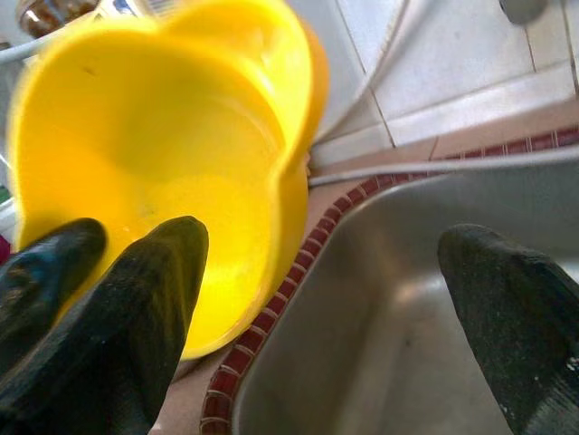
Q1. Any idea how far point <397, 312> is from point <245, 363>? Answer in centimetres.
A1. 21.3

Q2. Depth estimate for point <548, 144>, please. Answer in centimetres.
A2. 30.7

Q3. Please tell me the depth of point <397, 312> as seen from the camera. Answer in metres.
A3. 0.413

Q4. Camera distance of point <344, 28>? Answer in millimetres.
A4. 408

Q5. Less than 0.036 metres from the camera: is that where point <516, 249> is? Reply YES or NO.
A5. NO.

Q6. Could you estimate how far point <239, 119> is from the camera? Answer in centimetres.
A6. 14.4

